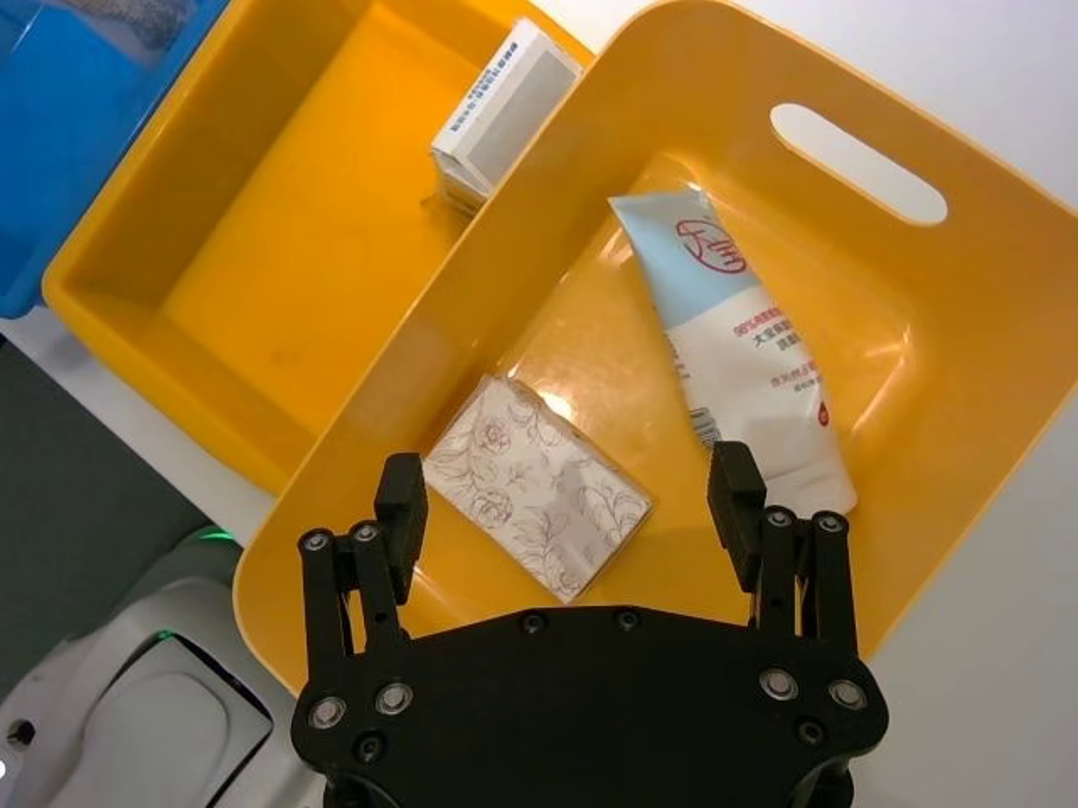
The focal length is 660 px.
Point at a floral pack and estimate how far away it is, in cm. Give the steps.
Pixel: (534, 490)
Edges: (456, 415), (614, 555)
Size in the image = √((614 - 456)² + (555 - 415)²) = 211 px
True size ≈ 10.0 cm
Distance from the camera = focal length × true size / size in the image = 660 × 10.0 / 211 = 31.3 cm
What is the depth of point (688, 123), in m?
0.293
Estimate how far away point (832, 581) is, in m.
0.140
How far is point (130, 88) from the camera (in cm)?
39.0
